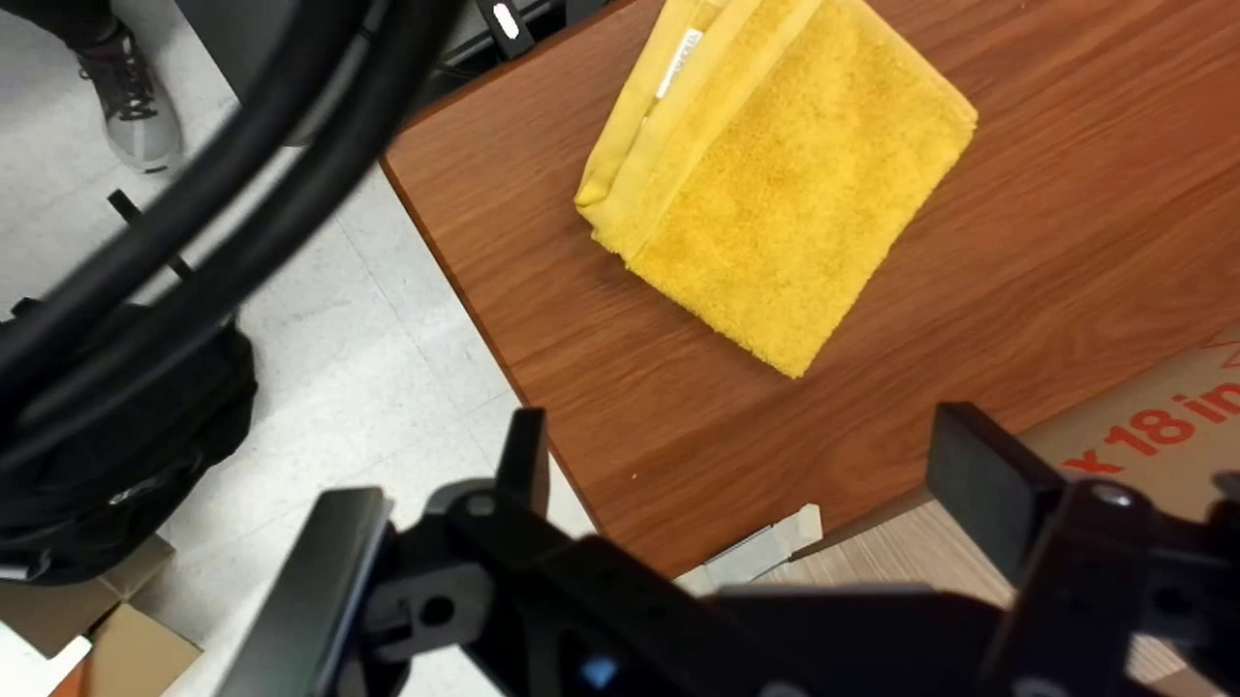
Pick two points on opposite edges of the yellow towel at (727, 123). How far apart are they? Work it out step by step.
Actual size: about 17.4 cm
Edge pixels: (638, 59), (893, 241)
Apparent size = sqrt((893 - 638)^2 + (241 - 59)^2) = 313 px
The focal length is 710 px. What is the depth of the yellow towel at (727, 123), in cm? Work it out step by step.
Distance from the camera = focal length * actual size / apparent size = 710 * 17.4 / 313 = 39.5 cm
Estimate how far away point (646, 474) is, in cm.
44.4
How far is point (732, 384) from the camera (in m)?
0.433
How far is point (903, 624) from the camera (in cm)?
8.8
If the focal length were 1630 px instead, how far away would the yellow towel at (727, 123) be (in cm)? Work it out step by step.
Distance from the camera = focal length * actual size / apparent size = 1630 * 17.4 / 313 = 90.6 cm
